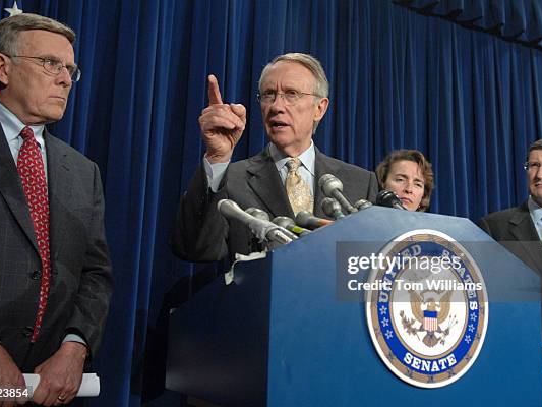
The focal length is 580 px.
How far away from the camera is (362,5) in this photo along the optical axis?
330 centimetres

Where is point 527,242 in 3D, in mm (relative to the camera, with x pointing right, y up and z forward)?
(1080, -165, 2418)

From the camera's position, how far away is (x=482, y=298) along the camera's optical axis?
981mm

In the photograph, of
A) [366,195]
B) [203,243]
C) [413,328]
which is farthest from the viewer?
[366,195]

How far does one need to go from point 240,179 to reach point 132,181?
2.62 feet

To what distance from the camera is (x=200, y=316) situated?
1262mm

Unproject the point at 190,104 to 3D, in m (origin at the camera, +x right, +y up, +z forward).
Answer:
(-0.35, 0.44, 2.55)

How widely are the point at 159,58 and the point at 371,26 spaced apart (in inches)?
54.6

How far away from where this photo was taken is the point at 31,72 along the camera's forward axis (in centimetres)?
169

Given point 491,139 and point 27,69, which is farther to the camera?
point 491,139

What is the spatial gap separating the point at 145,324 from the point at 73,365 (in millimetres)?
809

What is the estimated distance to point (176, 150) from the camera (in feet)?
8.36

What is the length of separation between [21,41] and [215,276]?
3.94 ft

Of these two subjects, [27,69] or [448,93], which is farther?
[448,93]

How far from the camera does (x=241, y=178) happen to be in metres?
1.70

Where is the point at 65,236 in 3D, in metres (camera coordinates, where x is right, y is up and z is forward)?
(-0.57, -0.09, 1.60)

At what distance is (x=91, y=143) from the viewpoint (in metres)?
2.39

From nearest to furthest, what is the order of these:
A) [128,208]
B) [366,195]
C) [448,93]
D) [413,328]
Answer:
1. [413,328]
2. [366,195]
3. [128,208]
4. [448,93]

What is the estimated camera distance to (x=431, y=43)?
350cm

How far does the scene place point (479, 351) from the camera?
0.97 meters

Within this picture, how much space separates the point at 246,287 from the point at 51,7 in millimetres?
1917

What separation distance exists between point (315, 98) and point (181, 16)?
112cm

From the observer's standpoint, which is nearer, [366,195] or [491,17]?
[366,195]
